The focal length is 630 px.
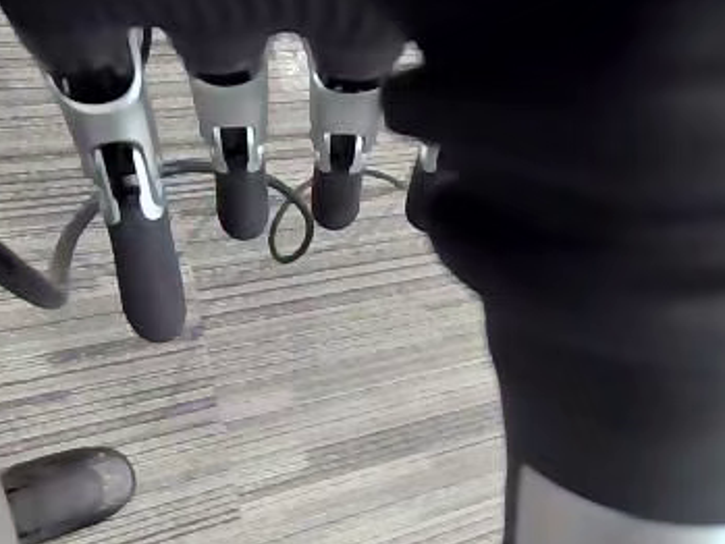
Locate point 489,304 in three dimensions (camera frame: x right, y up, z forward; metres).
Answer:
(0.015, -0.004, 0.074)

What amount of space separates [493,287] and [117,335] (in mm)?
517

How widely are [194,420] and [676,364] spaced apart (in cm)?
53.0

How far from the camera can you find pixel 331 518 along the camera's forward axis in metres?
0.594

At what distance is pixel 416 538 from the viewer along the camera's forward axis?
0.631 m

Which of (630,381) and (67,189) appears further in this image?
(67,189)

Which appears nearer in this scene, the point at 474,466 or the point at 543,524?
the point at 543,524

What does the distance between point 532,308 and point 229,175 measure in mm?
119

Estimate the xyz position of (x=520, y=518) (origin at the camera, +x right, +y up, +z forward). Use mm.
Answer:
(20, -31, 79)

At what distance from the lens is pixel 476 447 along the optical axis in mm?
668

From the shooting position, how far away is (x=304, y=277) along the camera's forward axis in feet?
1.969

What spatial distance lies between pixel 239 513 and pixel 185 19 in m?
0.537

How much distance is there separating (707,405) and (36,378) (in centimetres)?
55.3

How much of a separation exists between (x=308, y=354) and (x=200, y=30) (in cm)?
51.5

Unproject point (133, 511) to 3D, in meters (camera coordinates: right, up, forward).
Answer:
(-0.195, -0.206, 0.514)

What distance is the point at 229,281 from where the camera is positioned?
1.859 ft

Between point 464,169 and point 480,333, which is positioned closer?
point 464,169

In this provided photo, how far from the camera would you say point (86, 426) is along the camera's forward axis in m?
0.514

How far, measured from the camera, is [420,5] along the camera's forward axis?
6.3 cm

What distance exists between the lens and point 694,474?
0.218 feet

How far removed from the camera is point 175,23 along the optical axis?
92mm
